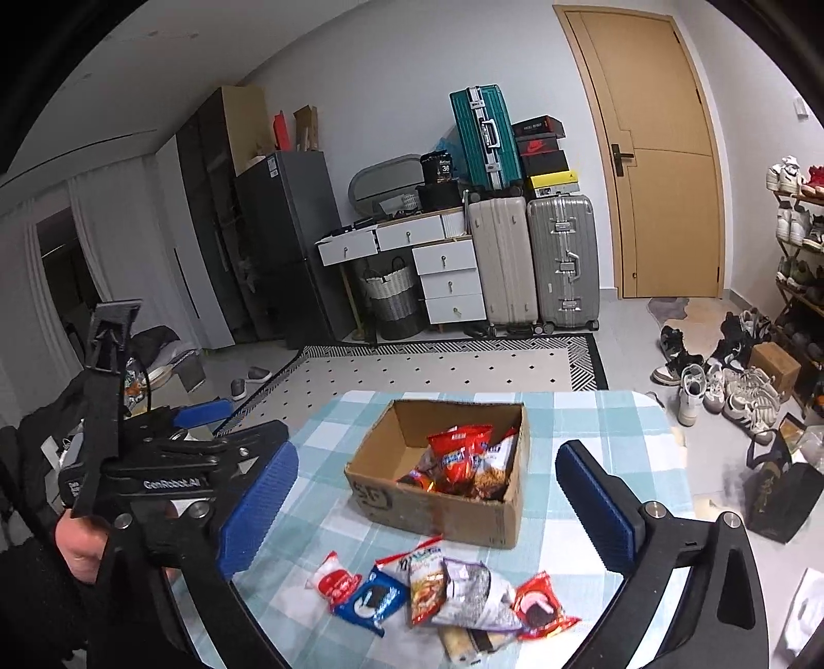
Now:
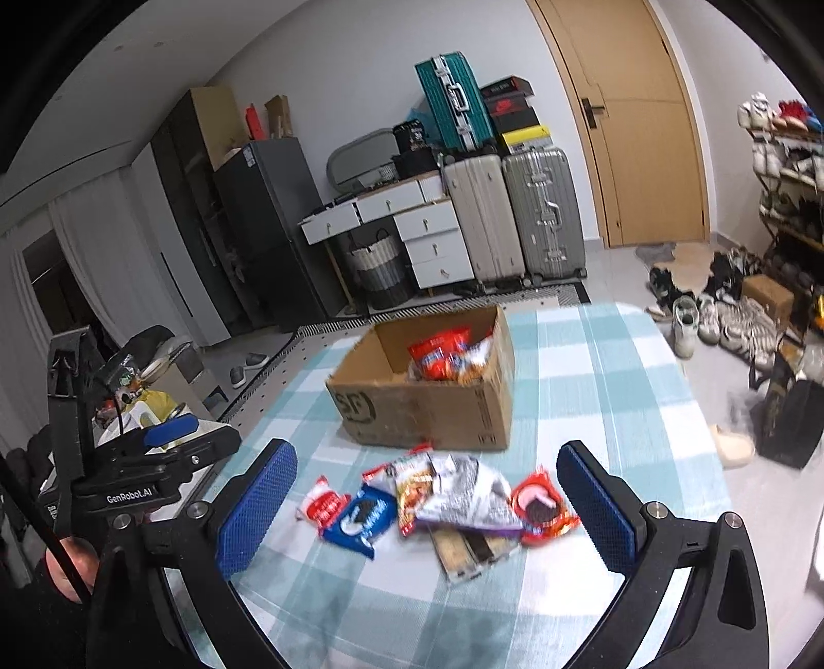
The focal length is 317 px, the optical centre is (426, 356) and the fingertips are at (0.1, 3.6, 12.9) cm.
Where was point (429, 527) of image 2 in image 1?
[440, 626]
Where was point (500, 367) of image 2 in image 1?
[520, 478]
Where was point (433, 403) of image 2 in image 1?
[452, 511]
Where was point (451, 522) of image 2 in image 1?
[461, 625]
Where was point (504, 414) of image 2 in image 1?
[517, 522]
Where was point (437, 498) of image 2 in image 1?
[451, 606]
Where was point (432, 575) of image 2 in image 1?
[436, 656]
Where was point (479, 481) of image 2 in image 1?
[490, 596]
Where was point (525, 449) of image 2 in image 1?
[531, 549]
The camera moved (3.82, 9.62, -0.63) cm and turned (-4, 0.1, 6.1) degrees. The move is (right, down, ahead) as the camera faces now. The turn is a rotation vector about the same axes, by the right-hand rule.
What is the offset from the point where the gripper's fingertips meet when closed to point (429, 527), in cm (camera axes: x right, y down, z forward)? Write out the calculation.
Match in image 1: (440, 626)
Lens distortion: too large to triangulate
Depth by eye ~ 29.5 cm
Right of the camera ~ 0.3 cm
Down from the camera ~ 17.8 cm
From the fingertips = (right, down, depth) - fingertips = (0.3, 17.8, 29.5) - (0.1, 3.6, 12.9) = (0.2, 14.2, 16.6) cm
Between the fingers? no
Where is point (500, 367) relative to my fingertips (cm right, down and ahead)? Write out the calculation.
Match in image 1: (520, 478)
Lens distortion: too large to triangulate
Depth by eye ~ 35.7 cm
Right of the camera ~ 8.5 cm
Down from the camera ~ 1.3 cm
From the fingertips = (right, down, depth) - fingertips = (8.5, 1.3, 35.7) - (0.1, 3.6, 12.9) = (8.4, -2.3, 22.8) cm
Between the fingers? no
